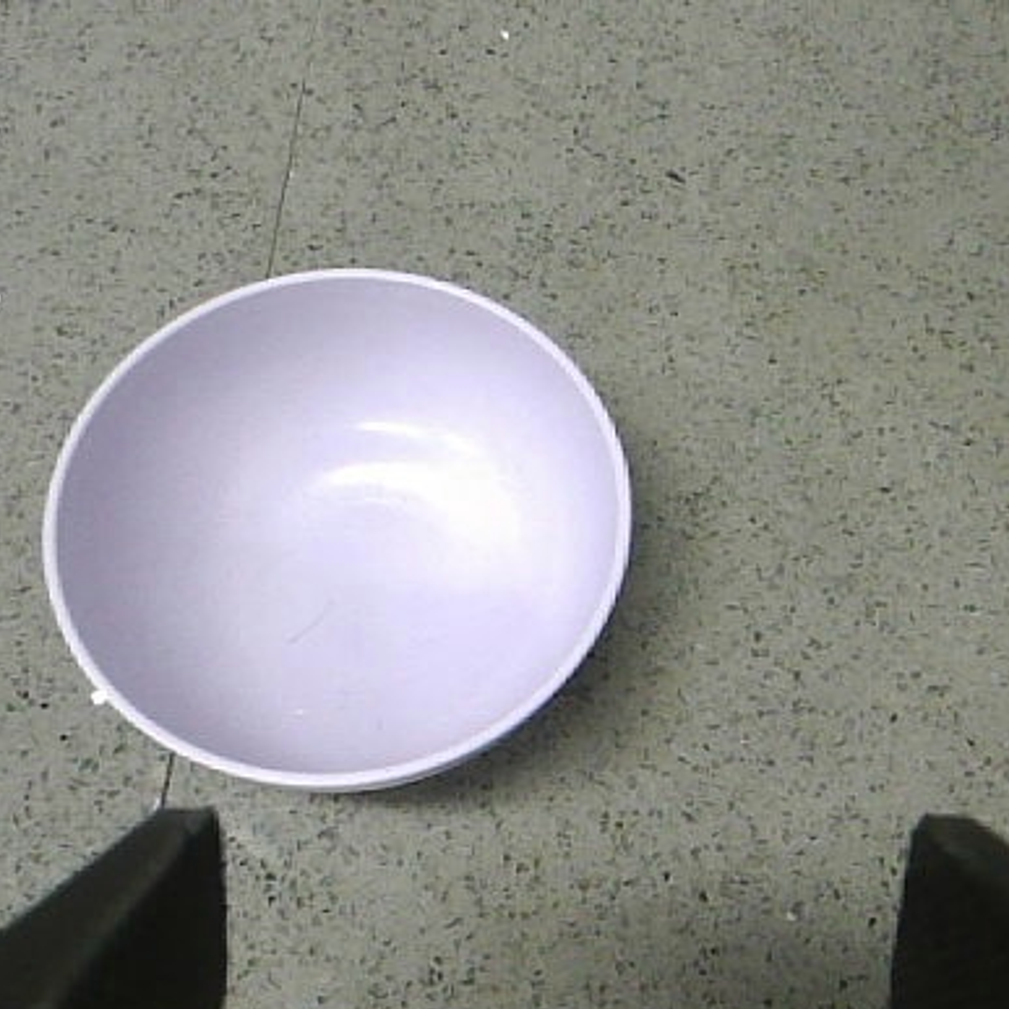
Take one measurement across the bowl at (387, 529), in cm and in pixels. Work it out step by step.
Actual span: about 13.4 cm
Endpoints: (45, 529), (629, 529)
Span in pixels = 629 - 45 = 584 px
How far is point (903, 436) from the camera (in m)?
0.38
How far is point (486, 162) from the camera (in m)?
0.42
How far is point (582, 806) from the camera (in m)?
0.33
